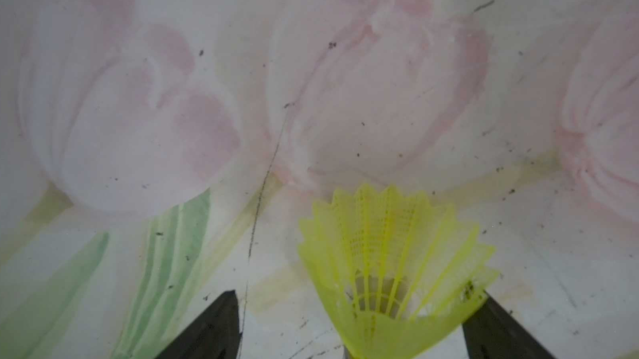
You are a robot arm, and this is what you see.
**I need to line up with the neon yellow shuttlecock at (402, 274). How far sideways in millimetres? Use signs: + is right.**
+23

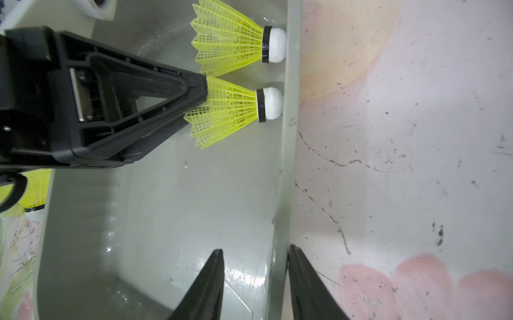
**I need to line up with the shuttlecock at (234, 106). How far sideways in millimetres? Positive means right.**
-17

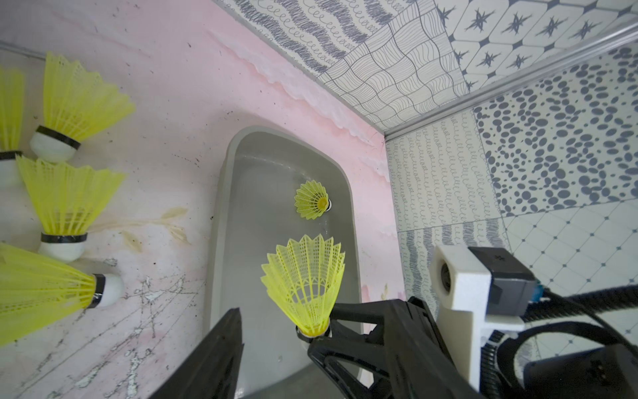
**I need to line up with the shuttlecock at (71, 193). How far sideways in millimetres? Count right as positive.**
-194

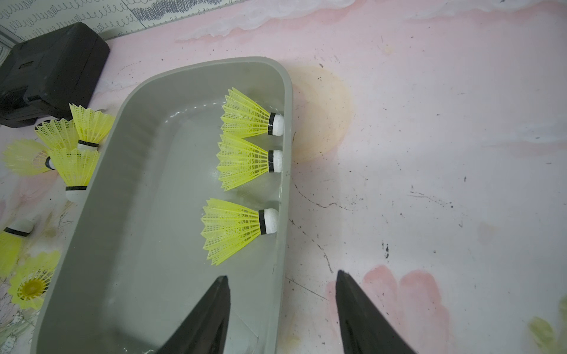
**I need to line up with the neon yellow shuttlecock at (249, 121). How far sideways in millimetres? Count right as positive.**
-41

